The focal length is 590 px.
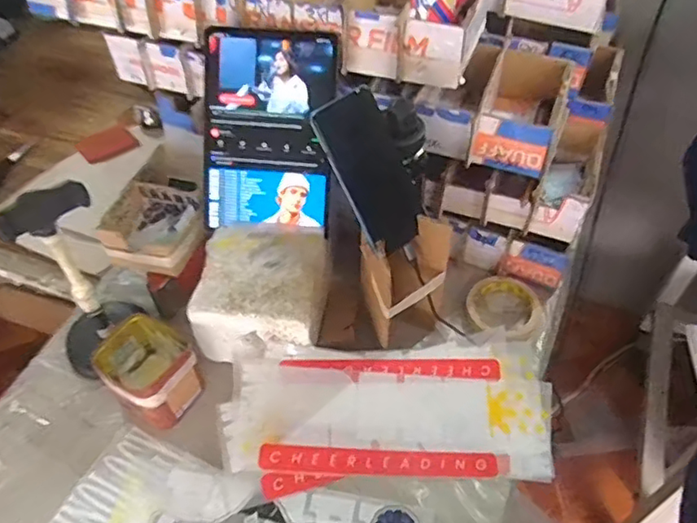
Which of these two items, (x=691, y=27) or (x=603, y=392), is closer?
(x=691, y=27)

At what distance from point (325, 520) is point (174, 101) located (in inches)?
24.00

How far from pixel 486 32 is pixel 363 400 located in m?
0.523

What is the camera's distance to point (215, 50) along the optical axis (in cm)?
71.6

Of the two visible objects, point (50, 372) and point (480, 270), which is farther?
point (480, 270)

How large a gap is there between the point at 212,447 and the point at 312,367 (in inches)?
5.74

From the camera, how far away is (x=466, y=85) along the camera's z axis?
0.793m

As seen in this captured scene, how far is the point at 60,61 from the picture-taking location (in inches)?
50.82

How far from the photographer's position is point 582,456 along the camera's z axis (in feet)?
4.751

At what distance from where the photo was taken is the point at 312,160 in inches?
28.99

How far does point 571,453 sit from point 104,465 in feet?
3.787

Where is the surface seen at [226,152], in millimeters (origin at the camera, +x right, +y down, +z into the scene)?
(-153, -137, 747)

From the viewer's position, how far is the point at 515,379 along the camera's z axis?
711 millimetres

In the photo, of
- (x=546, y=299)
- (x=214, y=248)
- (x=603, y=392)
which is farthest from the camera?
(x=603, y=392)

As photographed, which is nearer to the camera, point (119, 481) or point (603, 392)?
point (119, 481)

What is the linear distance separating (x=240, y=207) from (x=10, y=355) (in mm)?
1314

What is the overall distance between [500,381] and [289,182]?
0.359 m

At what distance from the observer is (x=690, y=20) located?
109.6 centimetres

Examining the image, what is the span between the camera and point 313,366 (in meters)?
0.694

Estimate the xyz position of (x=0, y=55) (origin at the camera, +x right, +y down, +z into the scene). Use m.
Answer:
(-0.754, -0.446, 1.302)

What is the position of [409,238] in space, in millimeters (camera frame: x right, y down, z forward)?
(68, -25, 645)

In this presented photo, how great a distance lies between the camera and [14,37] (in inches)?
51.89

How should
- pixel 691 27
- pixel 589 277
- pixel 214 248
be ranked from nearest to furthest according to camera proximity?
pixel 214 248 < pixel 691 27 < pixel 589 277
